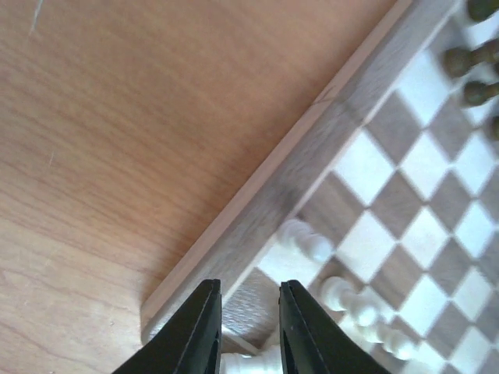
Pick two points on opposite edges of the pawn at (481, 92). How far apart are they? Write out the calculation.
Physical span ≈ 1.3 cm
Opposite edges: (481, 82), (481, 104)
Span in the image = 104 - 82 = 22 px
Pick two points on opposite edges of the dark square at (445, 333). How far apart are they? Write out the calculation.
Physical span ≈ 2.8 cm
Opposite edges: (435, 349), (460, 313)
Span in the image = √((460 - 435)² + (349 - 313)²) = 44 px
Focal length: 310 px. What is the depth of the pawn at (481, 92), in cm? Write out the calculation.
Distance = focal length × physical span / span in the image = 310 × 1.3 / 22 = 18.3 cm
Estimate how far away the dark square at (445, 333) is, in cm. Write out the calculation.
Distance = focal length × physical span / span in the image = 310 × 2.8 / 44 = 19.7 cm
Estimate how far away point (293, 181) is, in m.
0.143
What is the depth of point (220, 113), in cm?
15.5
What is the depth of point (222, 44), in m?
0.152
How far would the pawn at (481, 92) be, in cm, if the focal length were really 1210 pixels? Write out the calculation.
Distance = focal length × physical span / span in the image = 1210 × 1.3 / 22 = 71.5 cm
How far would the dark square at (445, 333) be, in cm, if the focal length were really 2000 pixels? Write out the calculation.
Distance = focal length × physical span / span in the image = 2000 × 2.8 / 44 = 127.3 cm
